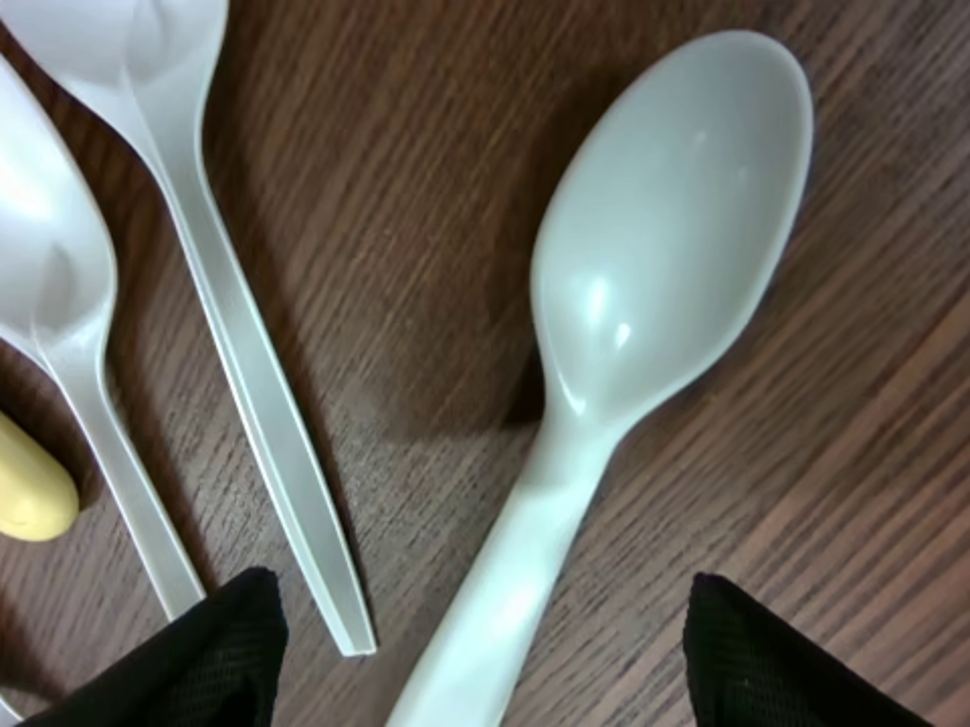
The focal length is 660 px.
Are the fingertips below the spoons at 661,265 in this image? Yes
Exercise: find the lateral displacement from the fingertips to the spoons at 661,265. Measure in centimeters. Right: 2.5 centimeters
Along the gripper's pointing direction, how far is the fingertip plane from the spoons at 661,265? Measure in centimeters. Approximately 1.8 centimeters
